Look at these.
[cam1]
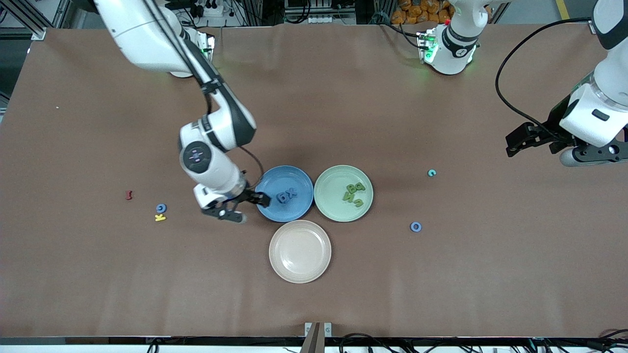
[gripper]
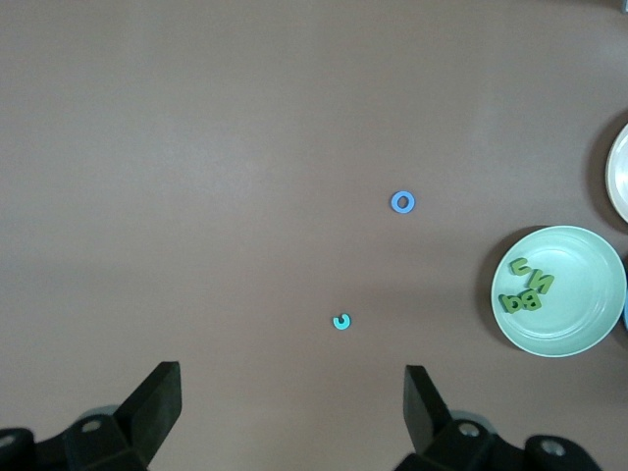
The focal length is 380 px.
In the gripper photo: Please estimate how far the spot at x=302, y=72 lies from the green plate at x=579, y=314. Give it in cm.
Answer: 55.4
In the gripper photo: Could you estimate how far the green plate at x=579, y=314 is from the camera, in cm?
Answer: 57.6
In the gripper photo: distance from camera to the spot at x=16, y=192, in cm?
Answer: 57.4
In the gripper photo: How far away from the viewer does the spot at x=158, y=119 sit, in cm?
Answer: 56.0
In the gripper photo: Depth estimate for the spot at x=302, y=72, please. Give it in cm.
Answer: 55.2
